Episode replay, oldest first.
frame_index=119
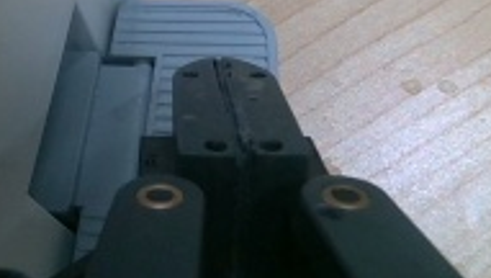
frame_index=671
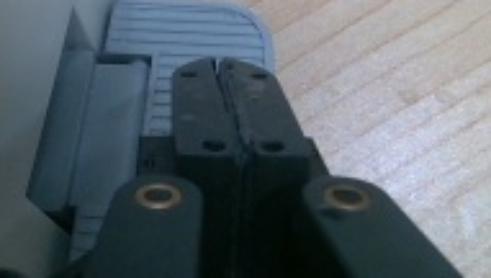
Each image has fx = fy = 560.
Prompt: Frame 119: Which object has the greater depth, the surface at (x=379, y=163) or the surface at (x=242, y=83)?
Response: surface at (x=379, y=163)

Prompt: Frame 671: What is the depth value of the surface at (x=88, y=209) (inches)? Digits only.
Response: 3.5

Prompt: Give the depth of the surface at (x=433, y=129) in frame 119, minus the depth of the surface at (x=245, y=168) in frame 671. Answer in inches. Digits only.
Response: 2.0

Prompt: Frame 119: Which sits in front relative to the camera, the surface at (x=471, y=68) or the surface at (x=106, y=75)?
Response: surface at (x=106, y=75)

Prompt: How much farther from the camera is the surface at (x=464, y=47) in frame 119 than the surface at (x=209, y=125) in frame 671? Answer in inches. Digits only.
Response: 2.1

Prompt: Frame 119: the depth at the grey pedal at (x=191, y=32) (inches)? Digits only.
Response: 4.7

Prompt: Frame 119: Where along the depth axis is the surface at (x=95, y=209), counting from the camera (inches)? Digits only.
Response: 3.7

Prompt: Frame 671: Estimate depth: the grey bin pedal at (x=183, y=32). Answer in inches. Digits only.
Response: 4.6

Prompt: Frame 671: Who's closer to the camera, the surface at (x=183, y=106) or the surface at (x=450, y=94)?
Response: surface at (x=183, y=106)

